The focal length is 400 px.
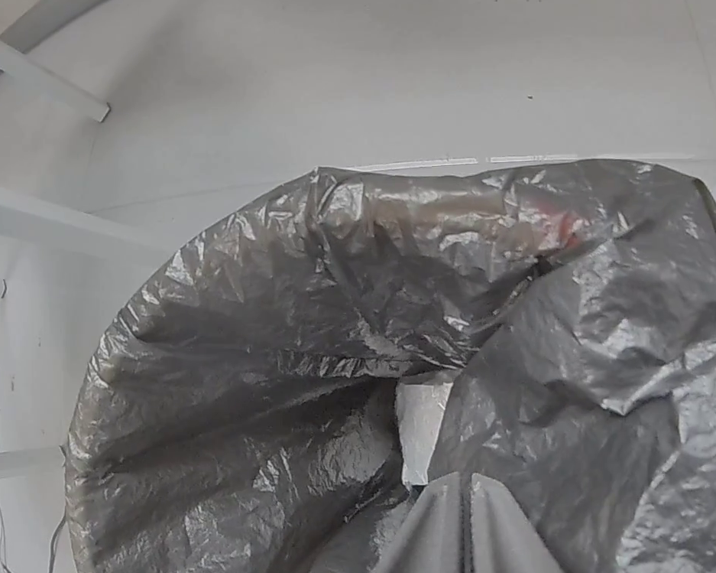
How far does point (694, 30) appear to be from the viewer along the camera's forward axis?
10.25 inches

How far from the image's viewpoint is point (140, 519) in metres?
0.146

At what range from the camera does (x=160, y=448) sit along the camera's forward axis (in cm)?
15.6

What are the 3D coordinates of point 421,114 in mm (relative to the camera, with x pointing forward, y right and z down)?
(357, 56, -165)

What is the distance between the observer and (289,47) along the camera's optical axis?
0.431m

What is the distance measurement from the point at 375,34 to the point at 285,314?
15.23 inches

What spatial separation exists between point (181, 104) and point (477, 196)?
0.518 m

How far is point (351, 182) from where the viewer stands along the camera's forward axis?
10.3 centimetres

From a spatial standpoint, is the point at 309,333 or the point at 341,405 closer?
the point at 309,333

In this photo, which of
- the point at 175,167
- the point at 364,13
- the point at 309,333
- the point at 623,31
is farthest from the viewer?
the point at 175,167

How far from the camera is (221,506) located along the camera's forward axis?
0.177m

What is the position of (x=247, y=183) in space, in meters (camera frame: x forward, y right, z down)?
(0.421, -0.121, -0.107)

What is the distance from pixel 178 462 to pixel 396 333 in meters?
0.113

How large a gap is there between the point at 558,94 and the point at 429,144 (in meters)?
0.132

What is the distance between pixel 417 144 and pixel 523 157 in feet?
0.324

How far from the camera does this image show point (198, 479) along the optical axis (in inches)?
6.69

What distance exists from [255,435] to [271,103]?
36.4 centimetres

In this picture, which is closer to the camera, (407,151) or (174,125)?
(407,151)

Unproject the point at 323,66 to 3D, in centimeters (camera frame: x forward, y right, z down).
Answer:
(40.8, -4.6, -24.1)

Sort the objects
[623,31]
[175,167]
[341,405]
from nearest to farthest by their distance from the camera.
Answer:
[341,405] → [623,31] → [175,167]

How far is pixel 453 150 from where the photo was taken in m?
0.340

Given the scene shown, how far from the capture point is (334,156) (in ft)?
1.263
